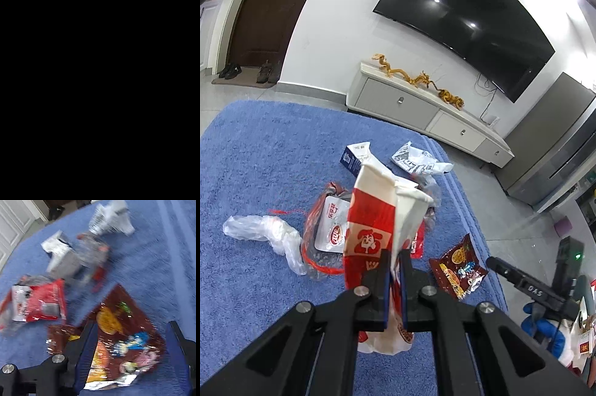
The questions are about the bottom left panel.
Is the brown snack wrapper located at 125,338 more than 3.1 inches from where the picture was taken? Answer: yes
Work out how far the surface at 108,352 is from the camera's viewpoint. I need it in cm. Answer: 16.5 centimeters.
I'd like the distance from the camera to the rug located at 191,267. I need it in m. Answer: I'd say 0.180 meters.
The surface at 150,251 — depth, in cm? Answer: 22.7 centimeters.
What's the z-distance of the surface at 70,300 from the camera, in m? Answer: It's 0.259 meters away.
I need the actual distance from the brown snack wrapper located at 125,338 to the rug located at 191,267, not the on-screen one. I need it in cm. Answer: ~11.1 centimeters
